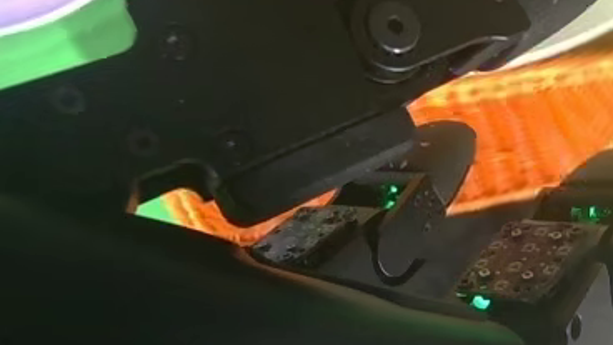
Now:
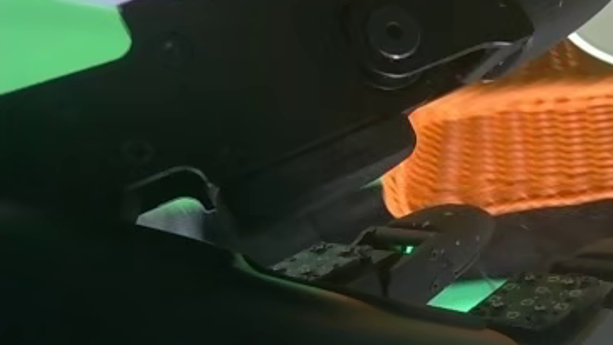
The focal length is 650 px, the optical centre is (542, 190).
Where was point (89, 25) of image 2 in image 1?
out of view
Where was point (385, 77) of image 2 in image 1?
on the gripper
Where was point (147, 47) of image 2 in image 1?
on the gripper
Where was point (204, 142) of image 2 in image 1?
on the gripper
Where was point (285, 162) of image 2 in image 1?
on the gripper
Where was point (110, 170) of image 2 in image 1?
on the gripper
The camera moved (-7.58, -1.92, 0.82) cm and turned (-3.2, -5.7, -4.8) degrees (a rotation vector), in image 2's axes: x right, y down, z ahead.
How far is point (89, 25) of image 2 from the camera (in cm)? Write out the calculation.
Match in image 1: out of view, so can't triangulate
Depth ≈ 30.5 cm
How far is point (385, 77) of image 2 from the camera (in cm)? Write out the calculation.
Match in image 1: it moves with the camera, so can't triangulate
Depth ≈ 7.8 cm
